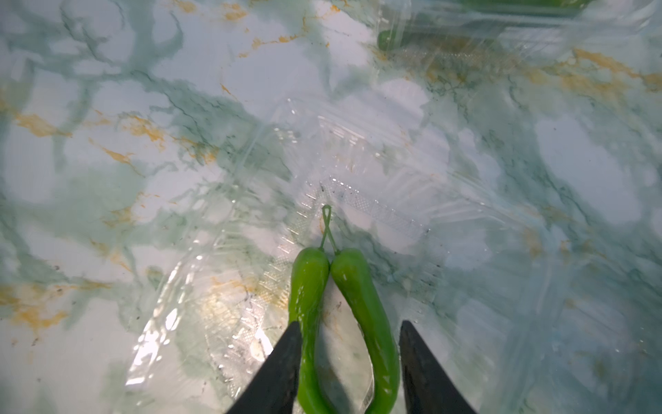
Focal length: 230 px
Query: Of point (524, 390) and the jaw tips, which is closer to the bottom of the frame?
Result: Point (524, 390) is nearer the bottom of the frame than the jaw tips.
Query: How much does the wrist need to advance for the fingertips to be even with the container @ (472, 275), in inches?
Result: Looks like 2.0 inches.
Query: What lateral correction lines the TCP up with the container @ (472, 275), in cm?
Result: 8.1 centimetres to the right, approximately.
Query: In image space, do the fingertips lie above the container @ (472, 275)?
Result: No.
